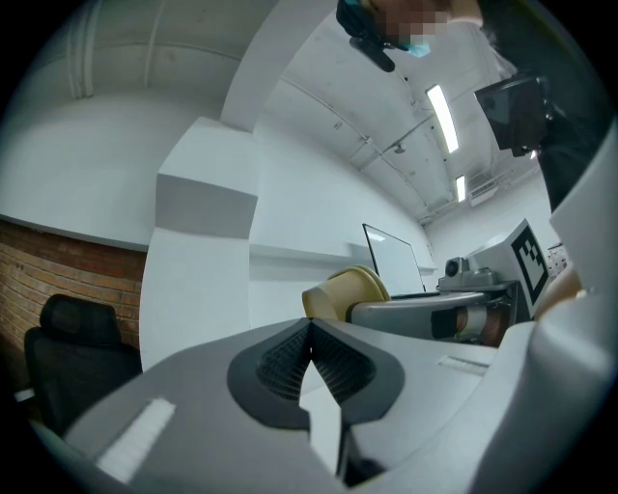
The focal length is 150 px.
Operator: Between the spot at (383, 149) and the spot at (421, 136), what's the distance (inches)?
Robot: around 29.2 inches
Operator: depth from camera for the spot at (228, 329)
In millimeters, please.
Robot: around 455 millimeters
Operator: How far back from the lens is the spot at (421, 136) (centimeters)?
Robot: around 166.5 centimeters
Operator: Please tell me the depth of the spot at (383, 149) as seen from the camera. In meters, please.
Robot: around 1.874 meters
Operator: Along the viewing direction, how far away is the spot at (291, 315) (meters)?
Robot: around 0.781 meters
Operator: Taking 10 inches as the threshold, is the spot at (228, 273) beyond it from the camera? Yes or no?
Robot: yes
